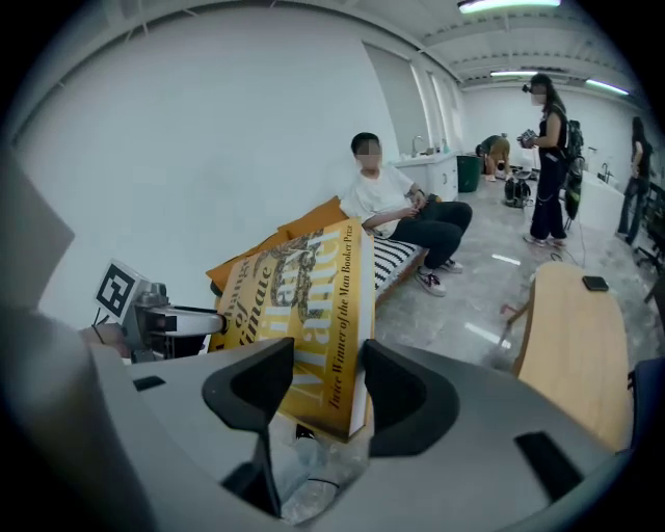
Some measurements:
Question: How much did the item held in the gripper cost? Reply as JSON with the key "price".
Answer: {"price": "can't tell from the photo"}

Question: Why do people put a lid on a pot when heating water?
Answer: To make it boil faster

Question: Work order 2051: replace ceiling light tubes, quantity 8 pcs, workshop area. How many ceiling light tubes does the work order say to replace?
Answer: The work order says to replace 8 pcs.

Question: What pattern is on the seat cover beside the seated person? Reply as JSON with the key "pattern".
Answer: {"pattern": "black and white stripes"}

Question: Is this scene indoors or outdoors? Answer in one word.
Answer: Indoors

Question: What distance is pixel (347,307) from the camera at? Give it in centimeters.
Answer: It's about 9.7cm away.

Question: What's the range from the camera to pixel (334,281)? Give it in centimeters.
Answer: 10.6cm or so.

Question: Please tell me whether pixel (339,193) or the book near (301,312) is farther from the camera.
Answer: Pixel (339,193) is deeper.

